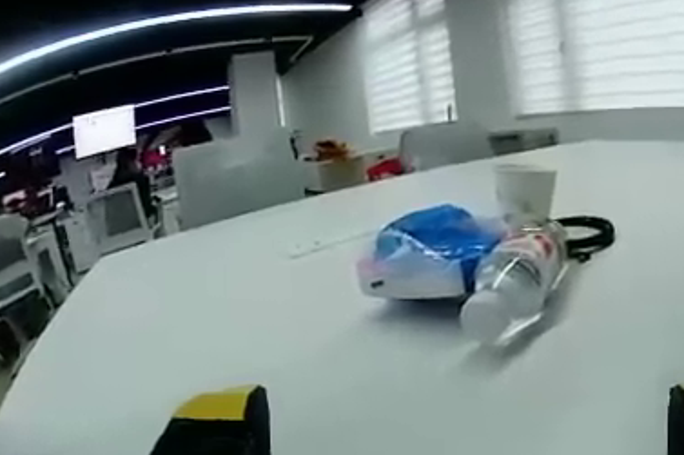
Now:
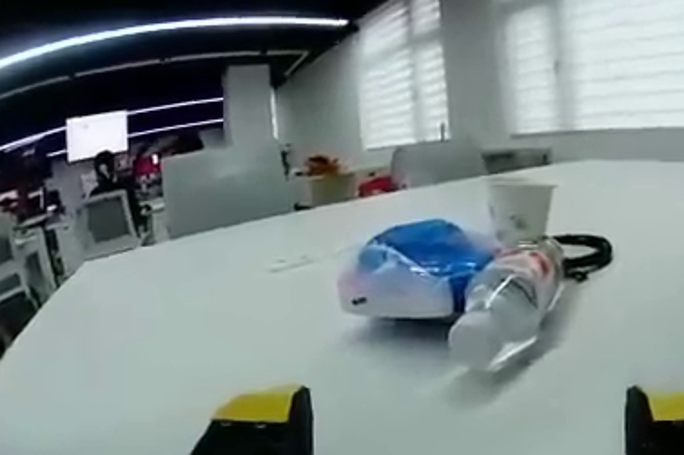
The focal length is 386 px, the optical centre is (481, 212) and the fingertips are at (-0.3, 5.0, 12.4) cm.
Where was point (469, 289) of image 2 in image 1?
[478, 270]
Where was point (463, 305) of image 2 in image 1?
[473, 285]
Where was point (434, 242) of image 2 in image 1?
[445, 227]
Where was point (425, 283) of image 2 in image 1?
[437, 266]
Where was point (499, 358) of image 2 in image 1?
[508, 333]
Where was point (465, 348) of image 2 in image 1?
[476, 325]
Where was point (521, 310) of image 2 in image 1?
[527, 290]
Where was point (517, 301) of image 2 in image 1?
[523, 282]
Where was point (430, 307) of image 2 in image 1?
[443, 287]
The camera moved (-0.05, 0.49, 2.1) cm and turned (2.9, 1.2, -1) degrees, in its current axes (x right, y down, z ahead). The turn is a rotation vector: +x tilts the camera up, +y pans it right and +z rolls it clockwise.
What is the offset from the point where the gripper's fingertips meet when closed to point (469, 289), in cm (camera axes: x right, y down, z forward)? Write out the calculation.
Match in image 1: (478, 270)
Lens distortion: small
Without the rotation = (478, 270) rotated by (-2.9, -1.2, 1) degrees = (469, 290)
Disparity in y = 290 - 289 = 1 px, too small to triangulate
Depth by eye ~ 26.9 cm
Right of the camera = (x - centre x) * depth / focal length = (469 - 481) * 26.9 / 386 = -0.8 cm
Down from the camera = (y - centre y) * depth / focal length = (289 - 212) * 26.9 / 386 = 5.4 cm
Offset = (right, down, depth) - fingertips = (-0.8, 5.4, 26.9) - (-0.3, 5.0, 12.4) = (-0.5, 0.4, 14.5) cm
Is that point where the fingertips would close? no
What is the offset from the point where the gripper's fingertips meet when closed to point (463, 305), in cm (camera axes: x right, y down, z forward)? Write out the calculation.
Match in image 1: (473, 285)
Lens distortion: small
Without the rotation = (473, 285) rotated by (-2.9, -1.2, 1) degrees = (463, 305)
Disparity in x = 463 - 463 = 0 px, too small to triangulate
Depth by eye ~ 27.0 cm
Right of the camera = (x - centre x) * depth / focal length = (463 - 481) * 27.0 / 386 = -1.3 cm
Down from the camera = (y - centre y) * depth / focal length = (305 - 212) * 27.0 / 386 = 6.5 cm
Offset = (right, down, depth) - fingertips = (-1.3, 6.5, 27.0) - (-0.3, 5.0, 12.4) = (-1.0, 1.5, 14.6) cm
Is that point where the fingertips would close? no
